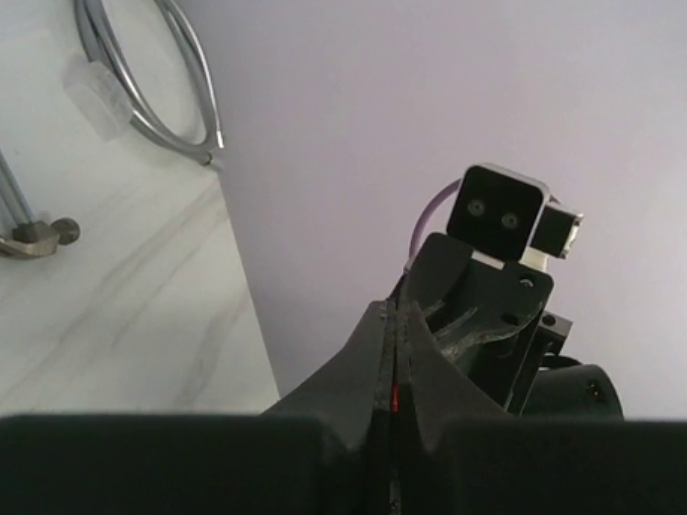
With the spot at column 513, row 221 as zero, what's the depth of the spot at column 66, row 342? Answer in cm. -> Approx. 15.3 cm
Quick one: depth of the spot at column 448, row 294? Answer in cm. -> Approx. 23.4 cm
Which of the two, the spot at column 616, row 317 or the spot at column 79, row 332, is further from the camera? -> The spot at column 616, row 317
